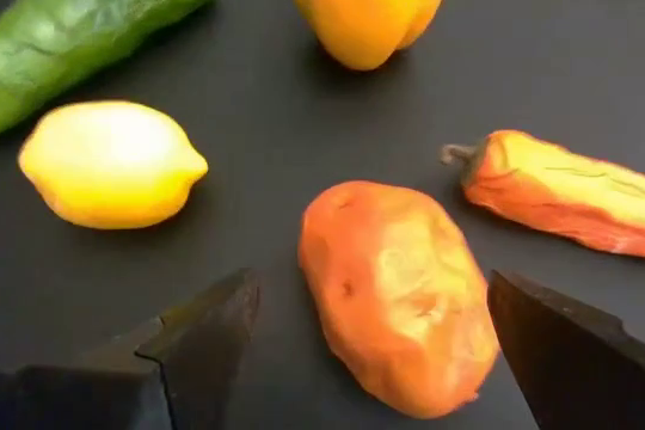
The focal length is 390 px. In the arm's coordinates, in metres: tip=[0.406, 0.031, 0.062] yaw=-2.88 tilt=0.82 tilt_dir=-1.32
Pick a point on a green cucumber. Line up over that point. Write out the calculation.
Green cucumber: pixel (55, 40)
Where the gripper would land: (377, 295)
Gap right in the picture ≈ -0.151 m
Gap up in the picture ≈ 0.128 m
Picture right, in the arm's axes = (cos(yaw), sin(yaw)) = (cos(-2.88), sin(-2.88)) = (-0.966, -0.259)
Picture up, in the arm's axes = (-sin(yaw), cos(yaw)) = (0.259, -0.966)
Move = gap right * picture right + gap up * picture up = -0.151 * (-0.966, -0.259) + 0.128 * (0.259, -0.966) = (0.179, -0.085) m
New position = tip + move = (0.406, 0.031) + (0.179, -0.085) = (0.585, -0.054) m
Length of the move = sqrt(0.179^2 + (-0.085)^2) = 0.198 m
Lined up before moving (within 0.02 m)? 0.198 >= 0.02, so no
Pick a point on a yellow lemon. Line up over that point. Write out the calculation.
Yellow lemon: pixel (114, 166)
Where the gripper would land: (377, 295)
Gap right in the picture ≈ -0.099 m
Gap up in the picture ≈ 0.051 m
Picture right, in the arm's axes = (cos(yaw), sin(yaw)) = (cos(-2.88), sin(-2.88)) = (-0.966, -0.259)
Picture up, in the arm's axes = (-sin(yaw), cos(yaw)) = (0.259, -0.966)
Move = gap right * picture right + gap up * picture up = -0.099 * (-0.966, -0.259) + 0.051 * (0.259, -0.966) = (0.109, -0.024) m
New position = tip + move = (0.406, 0.031) + (0.109, -0.024) = (0.515, 0.007) m
Length of the move = sqrt(0.109^2 + (-0.024)^2) = 0.112 m
Lined up before moving (within 0.02 m)? 0.112 >= 0.02, so no
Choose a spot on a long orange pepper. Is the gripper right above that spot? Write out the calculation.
Long orange pepper: pixel (561, 191)
Where the gripper would land: (377, 295)
Gap right in the picture ≈ 0.085 m
Gap up in the picture ≈ 0.054 m
Picture right, in the arm's axes = (cos(yaw), sin(yaw)) = (cos(-2.88), sin(-2.88)) = (-0.966, -0.259)
Picture up, in the arm's axes = (-sin(yaw), cos(yaw)) = (0.259, -0.966)
Move = gap right * picture right + gap up * picture up = 0.085 * (-0.966, -0.259) + 0.054 * (0.259, -0.966) = (-0.068, -0.074) m
New position = tip + move = (0.406, 0.031) + (-0.068, -0.074) = (0.338, -0.043) m
Length of the move = sqrt((-0.068)^2 + (-0.074)^2) = 0.100 m
Lined up (within 0.02 m)? 0.100 >= 0.02, so no
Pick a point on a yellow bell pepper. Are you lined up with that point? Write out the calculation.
Yellow bell pepper: pixel (366, 29)
Where the gripper would land: (377, 295)
Gap right in the picture ≈ 0.000 m
Gap up in the picture ≈ 0.132 m
Picture right, in the arm's axes = (cos(yaw), sin(yaw)) = (cos(-2.88), sin(-2.88)) = (-0.966, -0.259)
Picture up, in the arm's axes = (-sin(yaw), cos(yaw)) = (0.259, -0.966)
Move = gap right * picture right + gap up * picture up = 0.000 * (-0.966, -0.259) + 0.132 * (0.259, -0.966) = (0.034, -0.128) m
New position = tip + move = (0.406, 0.031) + (0.034, -0.128) = (0.440, -0.097) m
Length of the move = sqrt(0.034^2 + (-0.128)^2) = 0.132 m
Lined up (within 0.02 m)? 0.132 >= 0.02, so no
